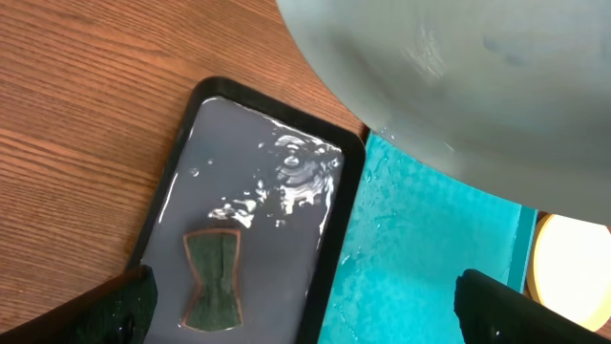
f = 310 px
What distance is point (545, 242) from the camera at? 45.5 centimetres
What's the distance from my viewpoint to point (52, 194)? 26.9 centimetres
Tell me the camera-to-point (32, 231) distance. 26.2 centimetres
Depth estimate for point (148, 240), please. 28.6 centimetres
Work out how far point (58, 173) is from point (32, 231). 5.3 centimetres
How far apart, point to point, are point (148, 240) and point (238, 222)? 8.4 centimetres
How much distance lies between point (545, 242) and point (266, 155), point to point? 43.2 centimetres
